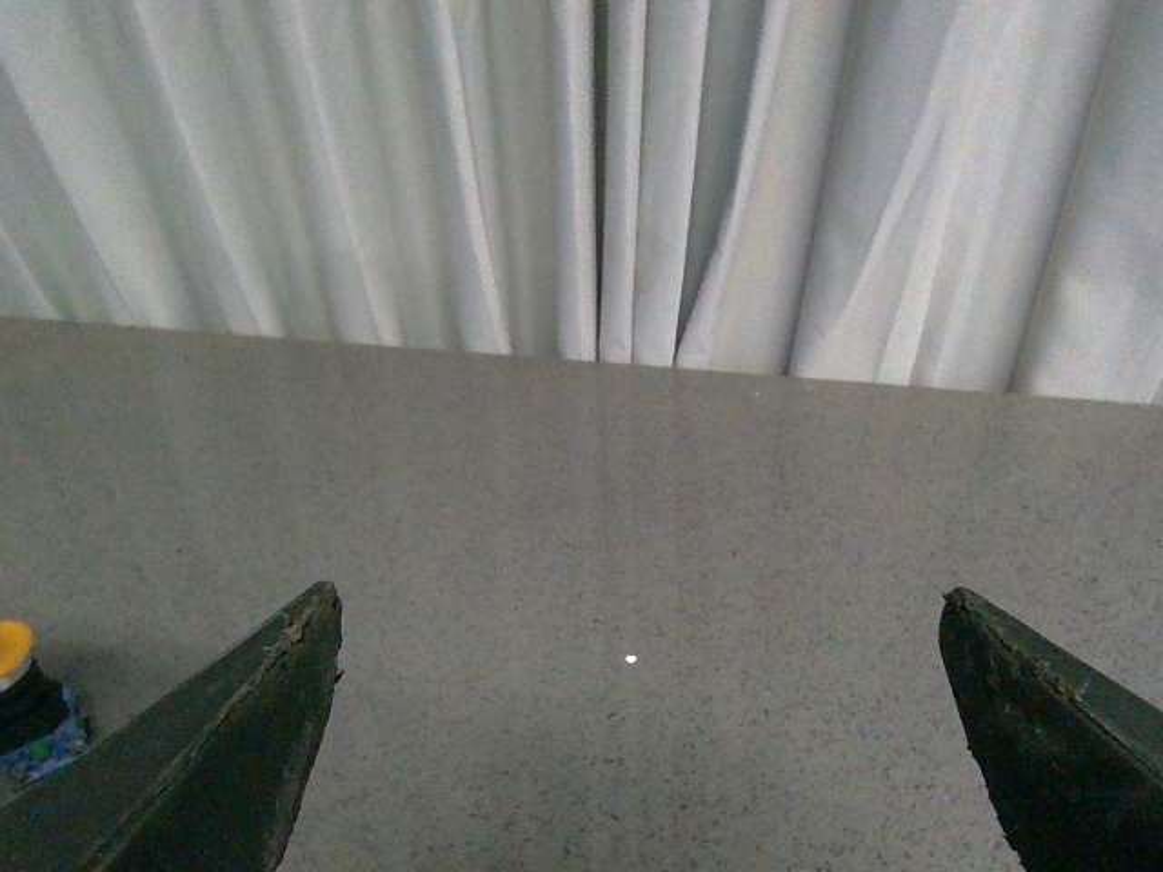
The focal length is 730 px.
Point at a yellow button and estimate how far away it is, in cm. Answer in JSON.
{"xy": [15, 654], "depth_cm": 31.3}
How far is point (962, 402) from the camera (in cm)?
61.1
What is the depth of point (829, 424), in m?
0.586
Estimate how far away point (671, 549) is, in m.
0.463
